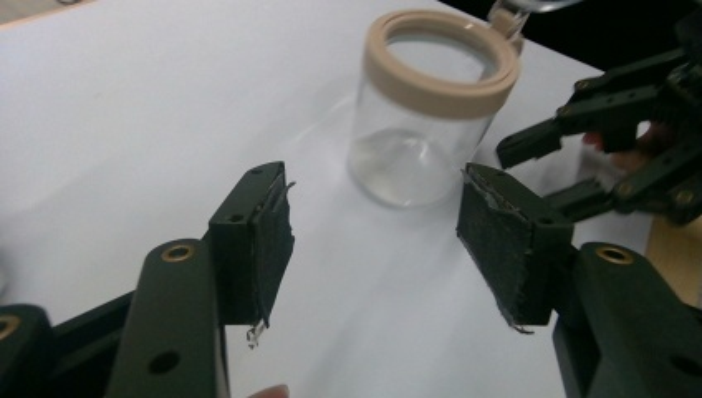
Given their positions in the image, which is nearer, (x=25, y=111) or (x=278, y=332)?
(x=278, y=332)

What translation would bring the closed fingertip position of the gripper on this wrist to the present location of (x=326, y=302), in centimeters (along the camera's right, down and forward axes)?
(-1.8, 6.0, 8.5)

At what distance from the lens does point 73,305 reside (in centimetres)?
17.6

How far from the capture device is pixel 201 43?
0.323 metres

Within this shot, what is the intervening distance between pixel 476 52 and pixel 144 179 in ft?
0.711

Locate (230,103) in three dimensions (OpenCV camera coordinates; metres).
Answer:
(-0.094, -0.075, 0.280)

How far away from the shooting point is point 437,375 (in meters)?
0.177

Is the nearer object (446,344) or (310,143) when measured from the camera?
(446,344)

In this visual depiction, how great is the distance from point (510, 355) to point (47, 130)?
0.323 meters

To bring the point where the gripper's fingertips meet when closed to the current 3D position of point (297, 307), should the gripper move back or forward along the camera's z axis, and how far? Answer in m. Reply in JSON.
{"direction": "forward", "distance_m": 0.082}

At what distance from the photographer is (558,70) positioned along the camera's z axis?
0.368 meters

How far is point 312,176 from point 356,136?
43 millimetres

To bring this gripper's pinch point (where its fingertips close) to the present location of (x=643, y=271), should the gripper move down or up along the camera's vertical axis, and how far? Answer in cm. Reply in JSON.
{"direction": "down", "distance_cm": 1.8}

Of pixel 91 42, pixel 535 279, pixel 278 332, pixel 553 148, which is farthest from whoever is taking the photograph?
pixel 91 42

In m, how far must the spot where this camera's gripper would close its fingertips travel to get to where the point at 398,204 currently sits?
0.133

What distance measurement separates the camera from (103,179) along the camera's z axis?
0.733 ft

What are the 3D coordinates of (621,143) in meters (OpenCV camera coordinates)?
(0.174, -0.036, 0.229)

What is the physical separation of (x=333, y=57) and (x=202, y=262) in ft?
0.982

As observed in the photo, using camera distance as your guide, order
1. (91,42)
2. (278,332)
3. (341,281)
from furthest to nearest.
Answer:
1. (91,42)
2. (341,281)
3. (278,332)

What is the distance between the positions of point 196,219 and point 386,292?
0.120 m

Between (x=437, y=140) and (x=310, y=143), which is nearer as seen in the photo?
(x=437, y=140)

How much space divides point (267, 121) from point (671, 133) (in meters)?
0.256

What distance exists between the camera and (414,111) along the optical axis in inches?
6.89

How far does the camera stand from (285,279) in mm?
198

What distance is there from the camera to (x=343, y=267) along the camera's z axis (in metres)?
0.206

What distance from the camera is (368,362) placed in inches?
6.96

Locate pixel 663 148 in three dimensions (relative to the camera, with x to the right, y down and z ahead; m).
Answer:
(0.190, -0.031, 0.217)
